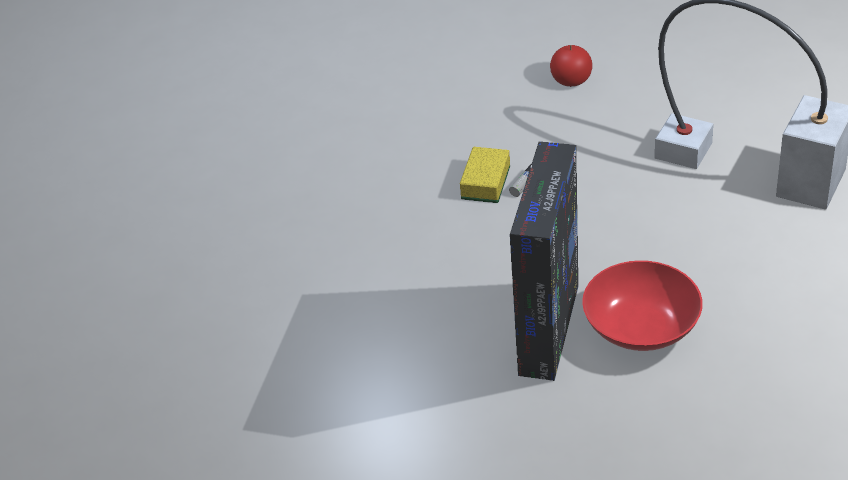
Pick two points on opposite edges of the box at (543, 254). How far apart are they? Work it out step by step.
True span ≈ 34.7 cm
Opposite edges: (542, 142), (546, 379)
Span in the image = sqrt((546 - 542)^2 + (379 - 142)^2) = 237 px
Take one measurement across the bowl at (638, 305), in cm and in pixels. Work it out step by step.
True span ≈ 17.7 cm
Opposite edges: (583, 305), (702, 305)
Span in the image = 702 - 583 = 119 px
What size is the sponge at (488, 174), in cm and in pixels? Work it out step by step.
True span ≈ 7.3 cm
Opposite edges: (463, 172), (506, 176)
Span in the image = sqrt((506 - 463)^2 + (176 - 172)^2) = 43 px
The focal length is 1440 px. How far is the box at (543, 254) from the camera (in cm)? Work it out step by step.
Depth = focal length * true span / span in the image = 1440 * 34.7 / 237 = 210.8 cm
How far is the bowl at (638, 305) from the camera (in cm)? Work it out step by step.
Depth = focal length * true span / span in the image = 1440 * 17.7 / 119 = 214.2 cm
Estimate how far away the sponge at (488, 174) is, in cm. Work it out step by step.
Depth = focal length * true span / span in the image = 1440 * 7.3 / 43 = 244.5 cm
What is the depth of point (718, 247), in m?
2.29
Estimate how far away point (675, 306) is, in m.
2.19
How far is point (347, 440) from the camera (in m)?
2.06
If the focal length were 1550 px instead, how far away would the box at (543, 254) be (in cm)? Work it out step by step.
Depth = focal length * true span / span in the image = 1550 * 34.7 / 237 = 226.9 cm
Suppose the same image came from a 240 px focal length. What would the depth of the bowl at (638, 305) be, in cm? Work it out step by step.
Depth = focal length * true span / span in the image = 240 * 17.7 / 119 = 35.7 cm
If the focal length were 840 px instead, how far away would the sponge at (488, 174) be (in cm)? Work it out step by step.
Depth = focal length * true span / span in the image = 840 * 7.3 / 43 = 142.6 cm
